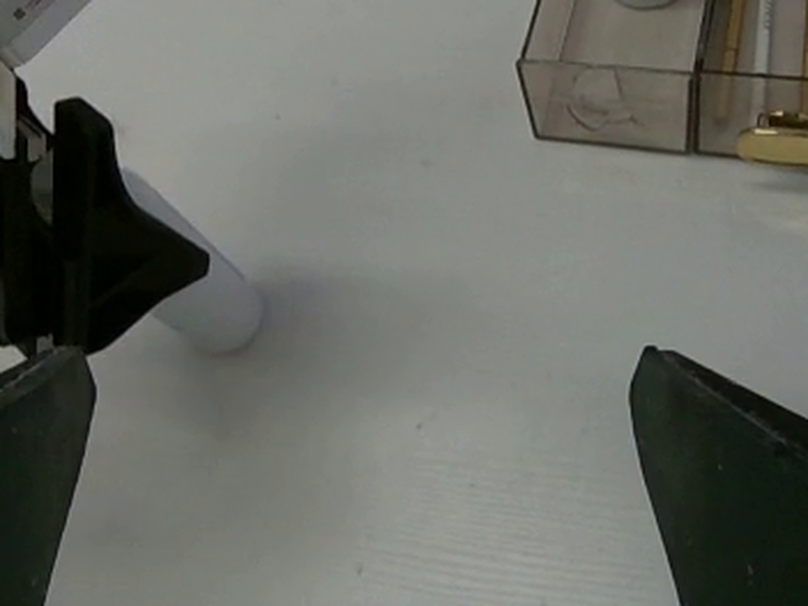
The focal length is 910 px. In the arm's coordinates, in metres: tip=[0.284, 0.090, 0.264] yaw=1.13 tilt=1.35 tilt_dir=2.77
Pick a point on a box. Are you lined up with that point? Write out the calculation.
Box: at (606, 91)
Where the gripper would land if lowered vertically: (540, 577)
Gap right in the picture ≈ 0.053 m
Gap up in the picture ≈ 0.203 m
Picture right, in the arm's axes = (cos(yaw), sin(yaw)) = (cos(1.13), sin(1.13)) = (0.427, 0.904)
Picture up, in the arm's axes = (-sin(yaw), cos(yaw)) = (-0.904, 0.427)
Move = gap right * picture right + gap up * picture up = 0.053 * (0.427, 0.904) + 0.203 * (-0.904, 0.427) = (-0.161, 0.135) m
New position = tip + move = (0.284, 0.090) + (-0.161, 0.135) = (0.123, 0.225) m
Distance to move = sqrt((-0.161)^2 + 0.135^2) = 0.210 m
Lined up (within 0.02 m)? 0.210 >= 0.02, so no
